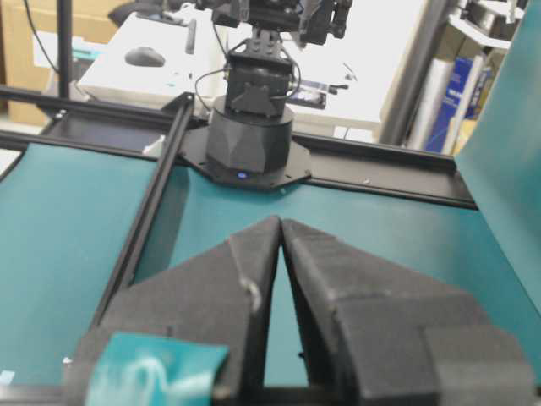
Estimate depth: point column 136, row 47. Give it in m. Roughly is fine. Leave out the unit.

1.23

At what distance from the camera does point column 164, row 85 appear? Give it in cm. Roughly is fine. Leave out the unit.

113

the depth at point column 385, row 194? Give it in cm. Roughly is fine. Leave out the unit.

86

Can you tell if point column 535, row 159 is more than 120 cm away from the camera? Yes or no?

No

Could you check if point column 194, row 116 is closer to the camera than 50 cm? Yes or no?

No

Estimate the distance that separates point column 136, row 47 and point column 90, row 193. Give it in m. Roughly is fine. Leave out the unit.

0.61

